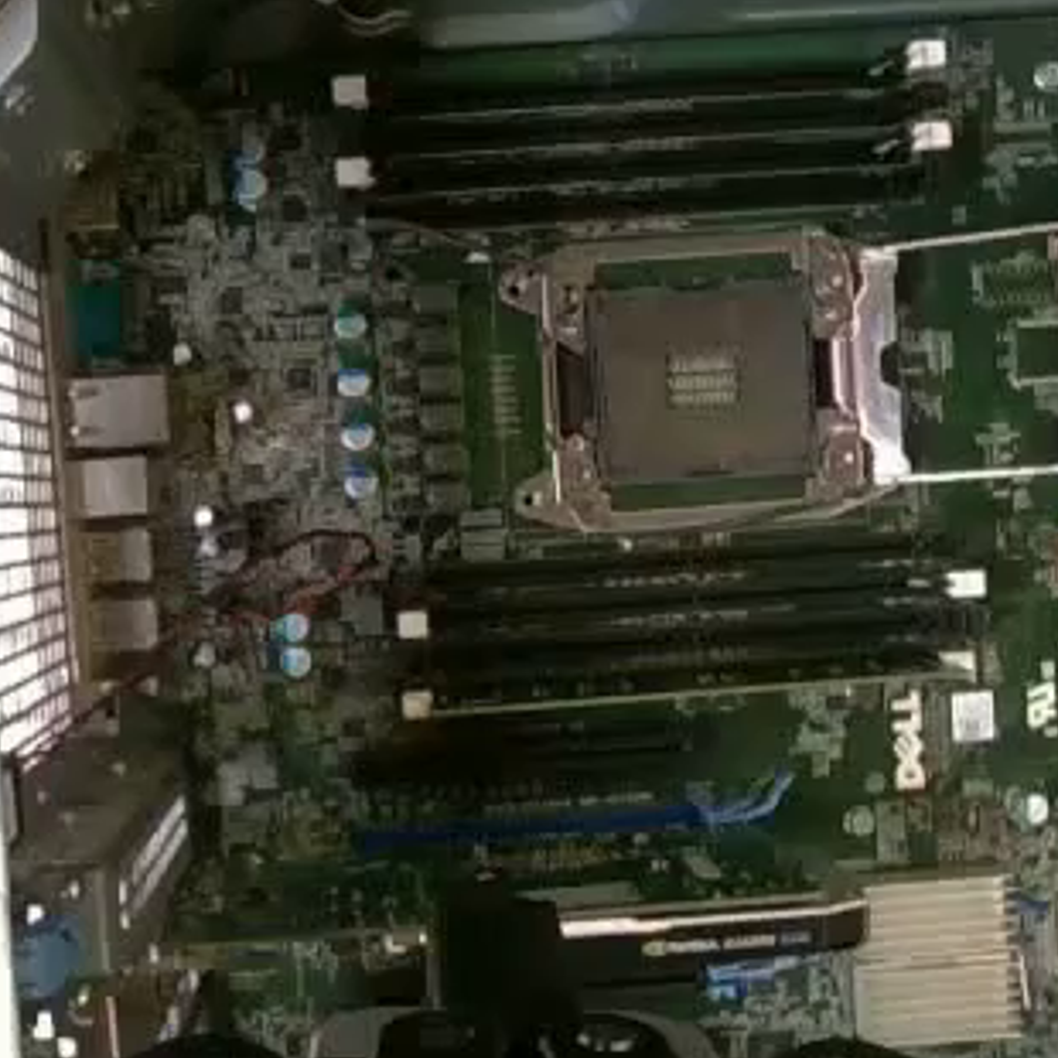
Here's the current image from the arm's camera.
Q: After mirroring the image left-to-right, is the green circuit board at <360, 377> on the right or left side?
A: right
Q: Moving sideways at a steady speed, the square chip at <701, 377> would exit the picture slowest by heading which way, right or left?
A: left
